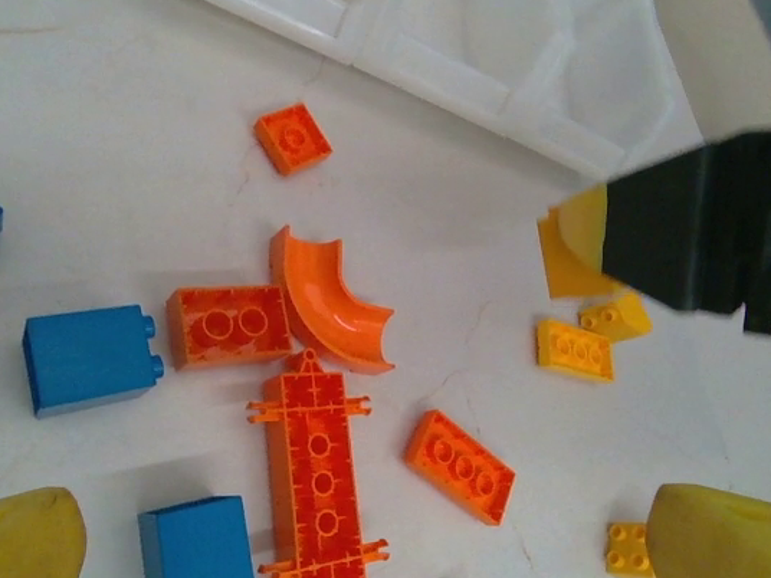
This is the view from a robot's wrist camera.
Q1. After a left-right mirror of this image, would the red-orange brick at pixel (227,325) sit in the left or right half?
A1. Right.

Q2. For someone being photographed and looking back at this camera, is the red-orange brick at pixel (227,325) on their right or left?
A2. Right.

